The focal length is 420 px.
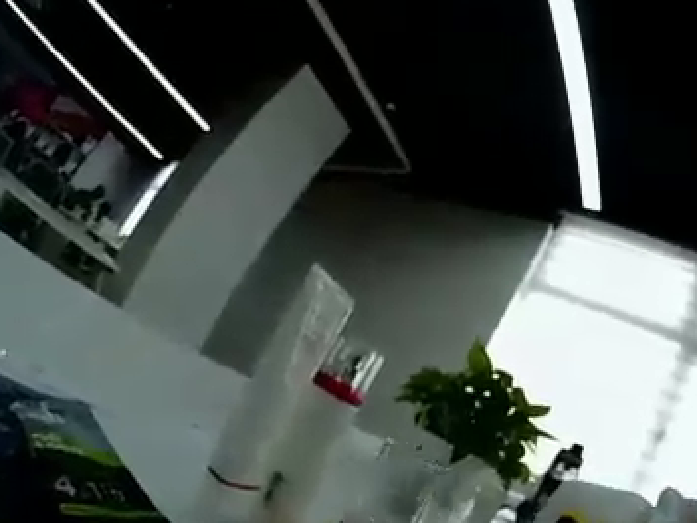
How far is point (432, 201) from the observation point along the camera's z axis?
311.9 cm

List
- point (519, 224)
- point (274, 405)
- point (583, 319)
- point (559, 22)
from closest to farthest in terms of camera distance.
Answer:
point (274, 405) < point (559, 22) < point (583, 319) < point (519, 224)

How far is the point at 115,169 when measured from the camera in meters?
4.136

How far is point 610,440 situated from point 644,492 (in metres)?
0.356

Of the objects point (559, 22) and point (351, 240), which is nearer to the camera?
point (559, 22)

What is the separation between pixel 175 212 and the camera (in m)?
2.352

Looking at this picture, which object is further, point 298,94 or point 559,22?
point 298,94

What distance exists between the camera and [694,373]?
5.605 feet

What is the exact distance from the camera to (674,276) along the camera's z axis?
2070 mm

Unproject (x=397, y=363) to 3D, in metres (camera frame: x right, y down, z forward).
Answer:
(0.290, 0.620, 2.493)

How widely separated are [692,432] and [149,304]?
3165 mm

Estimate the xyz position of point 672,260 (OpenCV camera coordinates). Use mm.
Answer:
(2058, -96, 2134)

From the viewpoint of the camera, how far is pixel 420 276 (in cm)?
277.6

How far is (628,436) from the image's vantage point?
1717mm

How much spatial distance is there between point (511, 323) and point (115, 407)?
2393mm

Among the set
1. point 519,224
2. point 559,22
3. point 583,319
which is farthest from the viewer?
point 519,224

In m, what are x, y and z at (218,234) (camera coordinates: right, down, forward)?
(-0.826, -0.190, 2.577)

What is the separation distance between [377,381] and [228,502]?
2326 mm

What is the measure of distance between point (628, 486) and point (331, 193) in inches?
121.57

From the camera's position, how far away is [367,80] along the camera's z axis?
8.860 ft

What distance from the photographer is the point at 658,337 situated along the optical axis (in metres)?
1.923

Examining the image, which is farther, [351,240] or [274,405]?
[351,240]

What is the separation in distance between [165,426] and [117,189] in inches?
183.55
